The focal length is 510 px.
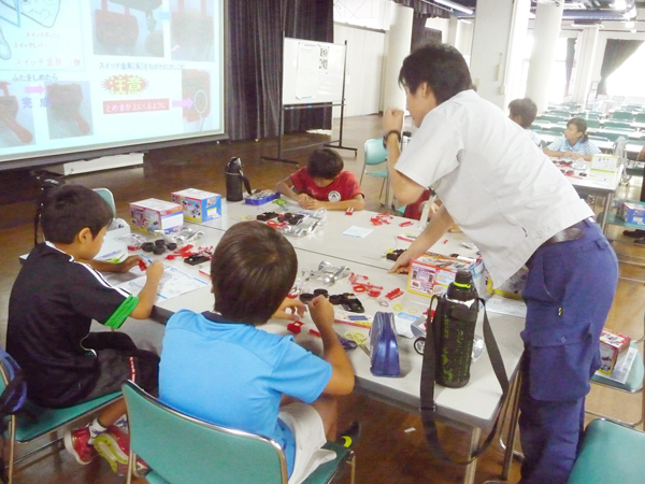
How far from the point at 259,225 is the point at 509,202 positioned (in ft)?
2.09

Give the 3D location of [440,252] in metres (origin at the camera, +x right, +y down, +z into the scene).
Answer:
(0.45, 0.04, 1.96)

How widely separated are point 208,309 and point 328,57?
6.17m

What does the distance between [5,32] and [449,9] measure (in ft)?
34.6

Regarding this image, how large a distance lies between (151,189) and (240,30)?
3435 millimetres

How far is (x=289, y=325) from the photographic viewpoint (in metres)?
1.39

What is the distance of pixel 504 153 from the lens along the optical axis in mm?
1291

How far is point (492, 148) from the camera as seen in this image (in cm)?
130

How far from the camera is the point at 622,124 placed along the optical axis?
729cm

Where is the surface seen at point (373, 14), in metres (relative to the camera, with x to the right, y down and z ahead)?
(1.09, -4.85, 10.94)

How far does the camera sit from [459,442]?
193cm

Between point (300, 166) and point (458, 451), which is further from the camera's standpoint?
point (300, 166)

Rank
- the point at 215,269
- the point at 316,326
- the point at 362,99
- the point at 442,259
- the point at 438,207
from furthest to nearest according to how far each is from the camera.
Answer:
1. the point at 362,99
2. the point at 438,207
3. the point at 442,259
4. the point at 316,326
5. the point at 215,269

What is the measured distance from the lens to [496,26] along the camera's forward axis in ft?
19.0

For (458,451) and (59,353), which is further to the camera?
(458,451)

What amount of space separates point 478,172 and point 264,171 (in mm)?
5068

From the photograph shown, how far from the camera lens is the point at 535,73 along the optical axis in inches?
388

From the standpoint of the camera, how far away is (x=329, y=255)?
194 cm

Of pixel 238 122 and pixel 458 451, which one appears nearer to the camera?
pixel 458 451

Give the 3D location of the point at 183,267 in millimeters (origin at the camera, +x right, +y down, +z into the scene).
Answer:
(-481, 87, 1771)

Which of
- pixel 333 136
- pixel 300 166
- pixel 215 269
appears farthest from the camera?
pixel 333 136

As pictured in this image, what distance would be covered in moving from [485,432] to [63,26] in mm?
3697

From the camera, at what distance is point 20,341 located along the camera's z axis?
1418 millimetres
